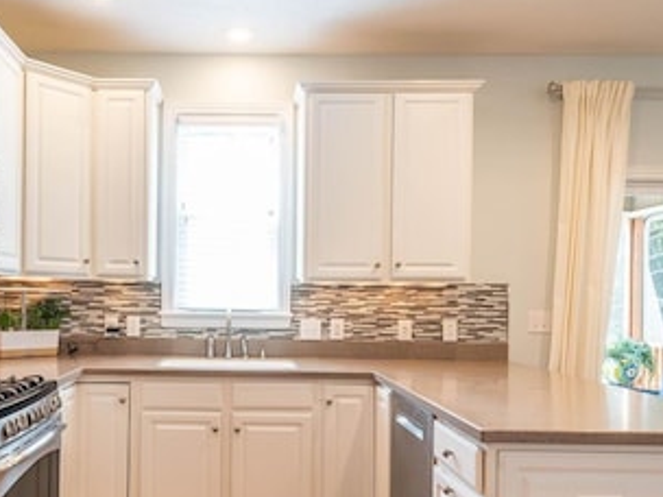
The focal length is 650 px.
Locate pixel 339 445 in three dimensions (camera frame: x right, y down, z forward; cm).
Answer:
(3, 95, 309)

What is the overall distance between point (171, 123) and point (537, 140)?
2.08 meters

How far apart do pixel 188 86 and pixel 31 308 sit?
154 centimetres

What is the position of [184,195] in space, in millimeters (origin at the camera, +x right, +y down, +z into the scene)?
(-859, -303, 3693)

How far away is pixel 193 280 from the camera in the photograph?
3647 millimetres

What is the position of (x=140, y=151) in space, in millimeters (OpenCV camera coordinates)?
(-1016, -509, 3366)

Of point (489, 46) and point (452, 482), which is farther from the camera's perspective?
point (489, 46)

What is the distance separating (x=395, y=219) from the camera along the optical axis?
3.51 meters

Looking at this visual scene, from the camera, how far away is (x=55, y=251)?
10.2 ft

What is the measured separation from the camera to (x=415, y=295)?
149 inches

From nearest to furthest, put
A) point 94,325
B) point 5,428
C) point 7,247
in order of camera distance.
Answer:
1. point 5,428
2. point 7,247
3. point 94,325

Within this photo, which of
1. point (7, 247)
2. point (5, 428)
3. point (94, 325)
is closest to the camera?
point (5, 428)

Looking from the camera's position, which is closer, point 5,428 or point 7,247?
point 5,428

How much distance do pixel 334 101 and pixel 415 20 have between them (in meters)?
0.55

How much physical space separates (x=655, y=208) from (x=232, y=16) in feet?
8.67

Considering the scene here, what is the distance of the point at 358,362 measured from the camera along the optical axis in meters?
3.60

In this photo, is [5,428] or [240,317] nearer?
[5,428]

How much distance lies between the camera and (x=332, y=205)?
3.49 meters

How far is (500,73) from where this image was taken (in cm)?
399

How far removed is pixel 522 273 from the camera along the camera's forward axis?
3918 mm

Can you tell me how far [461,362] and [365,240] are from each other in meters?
0.88

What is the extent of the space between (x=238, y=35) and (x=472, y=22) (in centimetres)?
119

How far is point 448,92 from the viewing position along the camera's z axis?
358 centimetres
